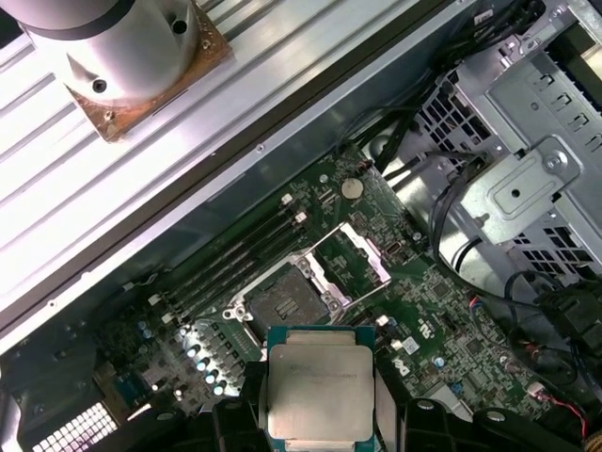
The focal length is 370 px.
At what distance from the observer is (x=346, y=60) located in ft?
0.660

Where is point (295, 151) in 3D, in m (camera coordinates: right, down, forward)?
(-0.002, -0.057, 0.271)

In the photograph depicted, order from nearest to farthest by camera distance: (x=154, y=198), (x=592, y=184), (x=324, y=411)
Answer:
(x=324, y=411), (x=154, y=198), (x=592, y=184)

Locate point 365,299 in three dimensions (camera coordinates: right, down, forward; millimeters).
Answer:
(60, 64, 340)

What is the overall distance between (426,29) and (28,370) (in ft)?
1.004

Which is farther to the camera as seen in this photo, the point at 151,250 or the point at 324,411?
the point at 151,250

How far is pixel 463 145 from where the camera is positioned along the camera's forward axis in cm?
31.7

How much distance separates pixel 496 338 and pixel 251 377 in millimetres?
280

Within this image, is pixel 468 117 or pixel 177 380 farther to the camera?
pixel 177 380

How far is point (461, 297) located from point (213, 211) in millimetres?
234

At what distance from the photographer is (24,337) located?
0.198 metres

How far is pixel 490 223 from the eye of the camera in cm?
26.3

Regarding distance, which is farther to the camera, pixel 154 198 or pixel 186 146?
pixel 186 146

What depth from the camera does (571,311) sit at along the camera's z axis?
0.863 ft

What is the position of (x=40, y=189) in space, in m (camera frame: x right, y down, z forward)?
(-0.260, -0.040, 0.371)

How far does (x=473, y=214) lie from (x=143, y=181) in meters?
0.299

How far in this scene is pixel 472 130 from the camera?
0.291 m

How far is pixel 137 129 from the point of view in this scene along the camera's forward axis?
1.227ft

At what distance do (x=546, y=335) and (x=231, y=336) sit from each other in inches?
11.06

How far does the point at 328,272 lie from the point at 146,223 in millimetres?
185

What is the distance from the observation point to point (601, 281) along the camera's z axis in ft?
0.893

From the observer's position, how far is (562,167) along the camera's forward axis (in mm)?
264

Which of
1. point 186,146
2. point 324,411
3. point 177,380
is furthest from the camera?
point 186,146
